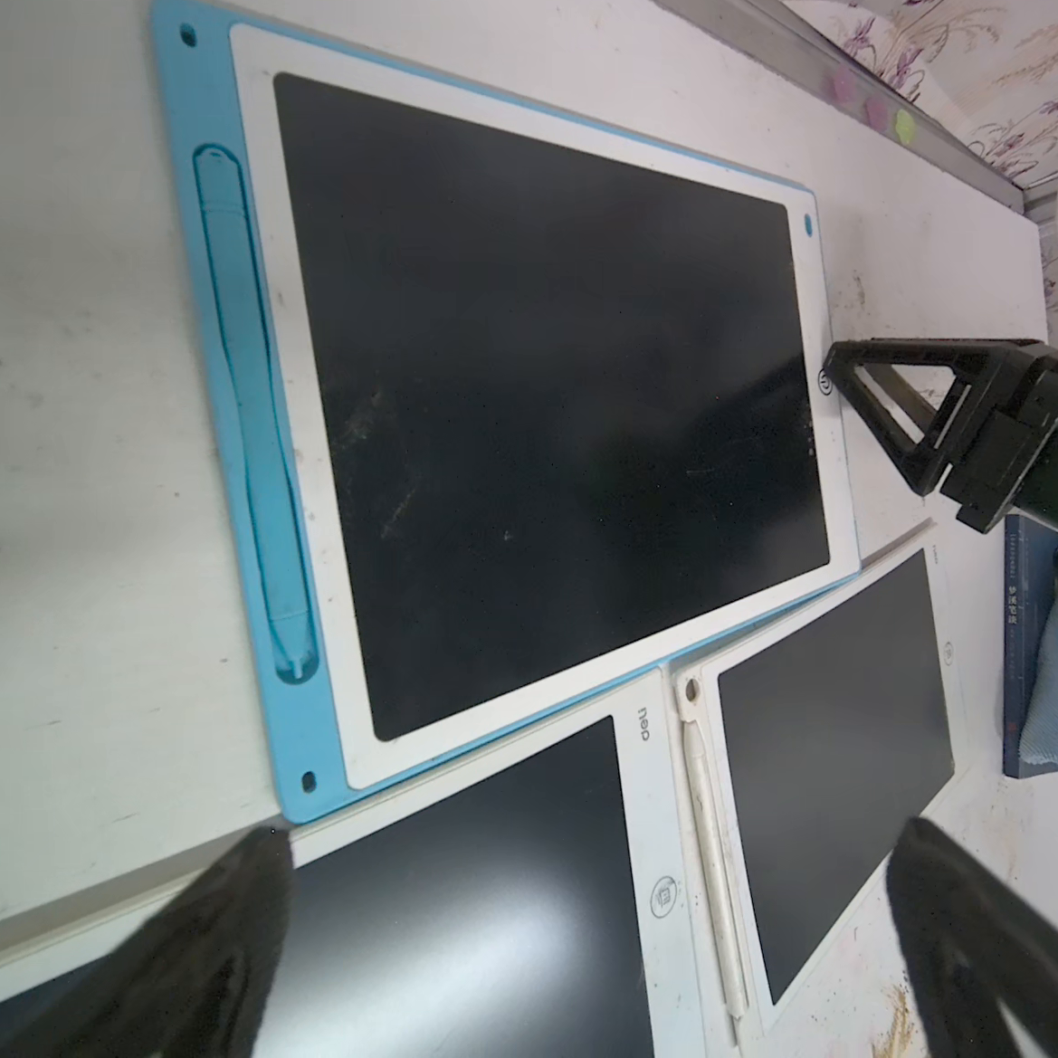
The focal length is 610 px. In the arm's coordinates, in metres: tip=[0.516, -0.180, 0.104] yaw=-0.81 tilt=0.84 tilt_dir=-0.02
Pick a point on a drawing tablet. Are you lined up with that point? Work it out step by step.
Drawing tablet: at (546, 395)
Going straight down, the gripper lands at: (385, 727)
Gap right in the picture: about 0.052 m
Gap up in the picture: about 0.095 m
Picture right, in the arm's axes = (cos(yaw), sin(yaw)) = (cos(-0.81), sin(-0.81)) = (0.689, -0.724)
Picture up, in the arm's axes = (-sin(yaw), cos(yaw)) = (0.724, 0.689)
Move = gap right * picture right + gap up * picture up = 0.052 * (0.689, -0.724) + 0.095 * (0.724, 0.689) = (0.105, 0.028) m
Goal = tip + move = (0.516, -0.180) + (0.105, 0.028) = (0.621, -0.152) m
Length of the move = sqrt(0.105^2 + 0.028^2) = 0.109 m
Lined up (within 0.02 m)? 0.109 >= 0.02, so no
